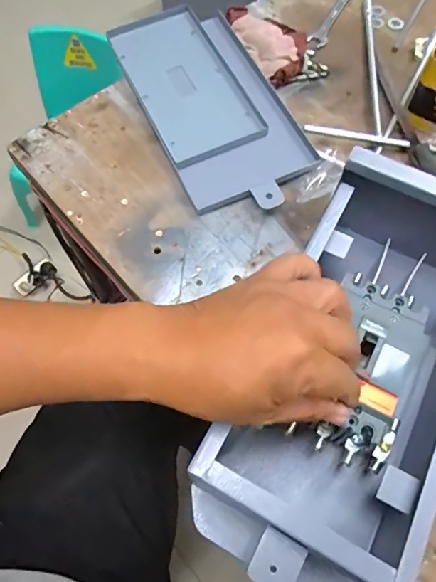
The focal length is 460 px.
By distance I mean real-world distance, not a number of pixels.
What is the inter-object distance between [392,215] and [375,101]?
0.189m

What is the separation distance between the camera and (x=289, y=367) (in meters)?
0.250

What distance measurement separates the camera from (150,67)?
0.606 m

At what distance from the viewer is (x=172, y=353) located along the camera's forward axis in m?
0.263

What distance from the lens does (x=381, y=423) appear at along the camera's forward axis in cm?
33.9

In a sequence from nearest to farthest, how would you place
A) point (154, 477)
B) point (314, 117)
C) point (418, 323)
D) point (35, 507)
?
point (418, 323), point (35, 507), point (154, 477), point (314, 117)

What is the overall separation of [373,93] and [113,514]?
0.590 m

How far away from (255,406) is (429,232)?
0.301 m

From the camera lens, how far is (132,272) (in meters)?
0.480

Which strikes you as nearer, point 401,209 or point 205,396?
point 205,396

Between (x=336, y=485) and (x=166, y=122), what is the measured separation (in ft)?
1.455

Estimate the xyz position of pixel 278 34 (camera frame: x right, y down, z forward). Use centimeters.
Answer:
(8.2, -34.8, 61.6)

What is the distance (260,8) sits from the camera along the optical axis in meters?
0.649

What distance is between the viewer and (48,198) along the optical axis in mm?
526

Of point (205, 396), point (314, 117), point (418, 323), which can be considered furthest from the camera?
point (314, 117)

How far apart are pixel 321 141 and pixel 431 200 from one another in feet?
0.699

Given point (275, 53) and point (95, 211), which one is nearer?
point (95, 211)

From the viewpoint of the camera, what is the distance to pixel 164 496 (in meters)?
0.517

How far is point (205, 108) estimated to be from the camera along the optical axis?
22.59 inches

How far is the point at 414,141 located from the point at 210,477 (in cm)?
44.4

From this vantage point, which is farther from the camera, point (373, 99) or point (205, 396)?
point (373, 99)

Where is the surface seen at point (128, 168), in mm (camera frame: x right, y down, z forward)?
(-107, -147, 545)

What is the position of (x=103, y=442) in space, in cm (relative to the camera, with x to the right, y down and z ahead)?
(-12.4, 16.4, 49.5)
